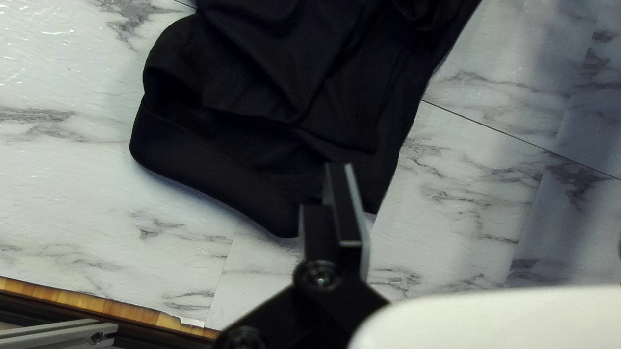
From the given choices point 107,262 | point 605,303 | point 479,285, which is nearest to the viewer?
point 605,303

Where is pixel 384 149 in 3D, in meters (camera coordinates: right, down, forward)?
(0.070, -0.024, 0.499)

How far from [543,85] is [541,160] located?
3.21 inches

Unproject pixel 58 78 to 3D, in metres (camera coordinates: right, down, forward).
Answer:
(-0.210, -0.080, 0.419)

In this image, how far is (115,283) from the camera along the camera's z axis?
1.489 ft

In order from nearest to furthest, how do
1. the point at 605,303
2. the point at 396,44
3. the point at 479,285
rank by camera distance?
the point at 605,303 → the point at 396,44 → the point at 479,285

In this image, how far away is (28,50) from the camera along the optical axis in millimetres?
410

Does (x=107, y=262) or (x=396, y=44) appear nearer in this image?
(x=107, y=262)

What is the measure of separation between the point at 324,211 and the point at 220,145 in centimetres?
33.7

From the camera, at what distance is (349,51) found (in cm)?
47.2

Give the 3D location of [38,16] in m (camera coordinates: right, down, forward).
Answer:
(-0.222, -0.129, 0.409)

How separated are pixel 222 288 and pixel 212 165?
12.3 centimetres

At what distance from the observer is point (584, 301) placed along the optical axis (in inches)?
3.08

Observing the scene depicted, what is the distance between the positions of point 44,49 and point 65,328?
0.230 m

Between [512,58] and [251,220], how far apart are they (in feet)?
1.054

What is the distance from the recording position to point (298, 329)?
9.8cm

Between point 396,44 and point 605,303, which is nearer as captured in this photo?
point 605,303

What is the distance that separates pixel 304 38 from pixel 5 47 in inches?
9.70

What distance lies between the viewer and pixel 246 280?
492 millimetres

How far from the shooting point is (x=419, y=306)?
7.7 cm

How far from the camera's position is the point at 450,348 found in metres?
0.070

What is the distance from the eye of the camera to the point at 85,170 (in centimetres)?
43.5

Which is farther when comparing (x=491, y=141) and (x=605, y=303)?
(x=491, y=141)
